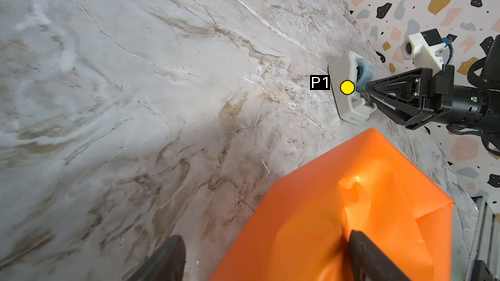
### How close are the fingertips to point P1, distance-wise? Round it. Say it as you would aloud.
Thirty-one centimetres

